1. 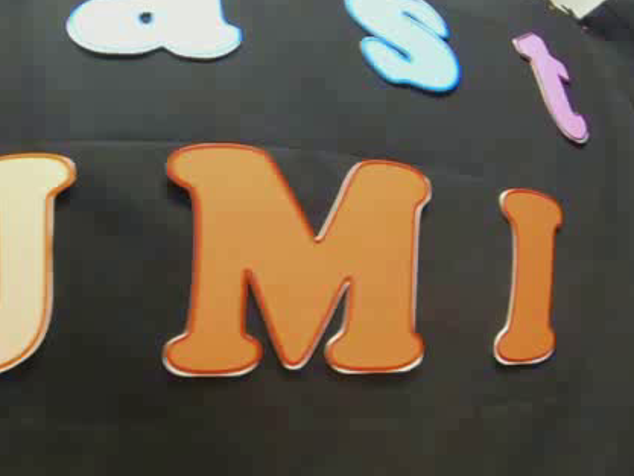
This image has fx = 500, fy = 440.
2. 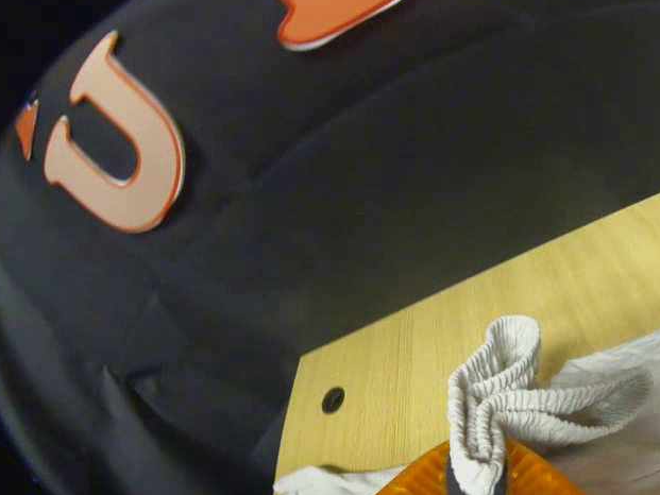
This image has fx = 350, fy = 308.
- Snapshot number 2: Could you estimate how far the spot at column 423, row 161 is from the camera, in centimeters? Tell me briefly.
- The spot at column 423, row 161 sits about 38.2 cm away.
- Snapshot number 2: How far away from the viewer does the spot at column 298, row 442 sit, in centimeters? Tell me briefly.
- The spot at column 298, row 442 sits about 40.1 cm away.
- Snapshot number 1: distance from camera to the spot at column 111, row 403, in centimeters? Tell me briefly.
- Depth: 51.3 cm.
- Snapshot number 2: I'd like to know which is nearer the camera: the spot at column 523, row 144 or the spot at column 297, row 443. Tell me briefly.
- The spot at column 523, row 144 is closer.
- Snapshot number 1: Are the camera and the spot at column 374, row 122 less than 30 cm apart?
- No.
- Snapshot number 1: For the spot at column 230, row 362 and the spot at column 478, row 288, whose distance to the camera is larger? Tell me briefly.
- It's the spot at column 478, row 288.
